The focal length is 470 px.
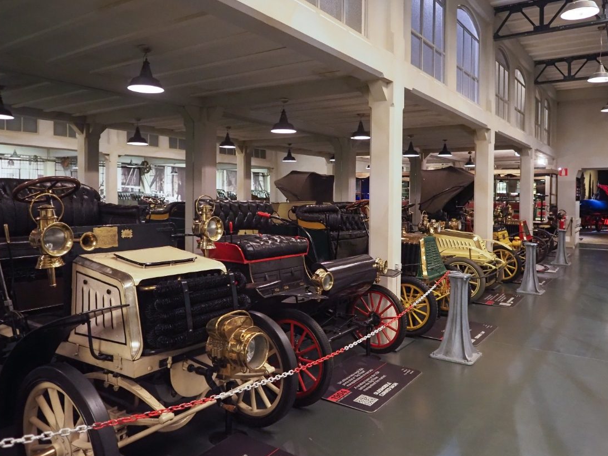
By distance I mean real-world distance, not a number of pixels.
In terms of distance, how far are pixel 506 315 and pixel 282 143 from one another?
32.0 ft

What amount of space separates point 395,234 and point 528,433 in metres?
2.48

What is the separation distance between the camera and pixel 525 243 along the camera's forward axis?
797cm

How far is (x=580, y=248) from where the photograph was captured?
15362 mm

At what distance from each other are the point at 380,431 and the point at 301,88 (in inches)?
198

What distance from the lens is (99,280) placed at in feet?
8.20

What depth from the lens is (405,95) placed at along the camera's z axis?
19.1ft

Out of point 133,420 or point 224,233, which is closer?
point 133,420

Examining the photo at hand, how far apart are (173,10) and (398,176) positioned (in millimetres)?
2866

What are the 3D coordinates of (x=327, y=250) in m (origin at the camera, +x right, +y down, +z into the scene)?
(0.30, 0.28, 5.91)

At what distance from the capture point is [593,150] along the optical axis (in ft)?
53.1

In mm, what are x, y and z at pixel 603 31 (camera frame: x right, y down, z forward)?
(6614, -4343, 10272)

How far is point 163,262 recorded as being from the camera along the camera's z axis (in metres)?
2.65

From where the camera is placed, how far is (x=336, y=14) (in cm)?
429

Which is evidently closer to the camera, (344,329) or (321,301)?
(321,301)

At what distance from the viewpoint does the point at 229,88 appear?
7.30 m

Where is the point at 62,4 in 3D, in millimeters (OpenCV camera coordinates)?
(-2219, -2053, 4257)

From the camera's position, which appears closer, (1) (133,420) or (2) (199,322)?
(1) (133,420)

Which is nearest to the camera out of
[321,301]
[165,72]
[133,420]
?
[133,420]

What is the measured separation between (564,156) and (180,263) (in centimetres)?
1736

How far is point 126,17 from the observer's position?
4513 millimetres

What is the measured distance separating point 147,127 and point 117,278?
397 inches

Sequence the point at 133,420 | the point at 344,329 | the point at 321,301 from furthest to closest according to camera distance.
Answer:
the point at 344,329 > the point at 321,301 > the point at 133,420
